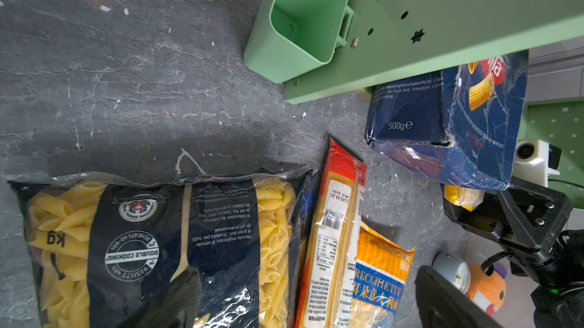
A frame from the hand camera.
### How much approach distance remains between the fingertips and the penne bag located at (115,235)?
Approximately 5 cm.

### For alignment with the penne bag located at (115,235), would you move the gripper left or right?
Left.

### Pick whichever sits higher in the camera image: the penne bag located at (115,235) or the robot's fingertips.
The penne bag located at (115,235).

